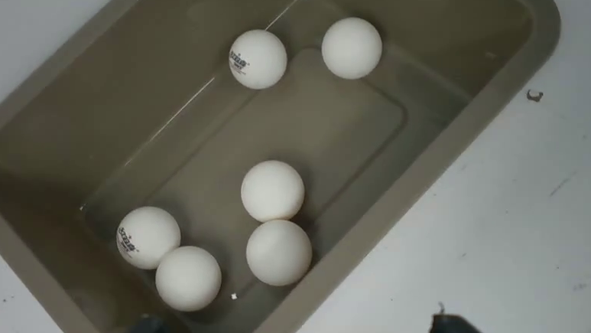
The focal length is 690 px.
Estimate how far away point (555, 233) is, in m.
0.42
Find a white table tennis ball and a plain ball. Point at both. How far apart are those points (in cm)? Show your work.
White table tennis ball: pixel (350, 41), depth: about 45.6 cm
Plain ball: pixel (279, 244), depth: about 40.5 cm
Difference in the image plane: about 13.8 cm
Depth difference = 45.6 - 40.5 = 5.1 cm
Total distance = sqrt(difference in the image plane^2 + depth difference^2) = sqrt(13.8^2 + 5.1^2) = 14.7 cm
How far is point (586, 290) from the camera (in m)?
0.41
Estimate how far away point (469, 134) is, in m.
0.33
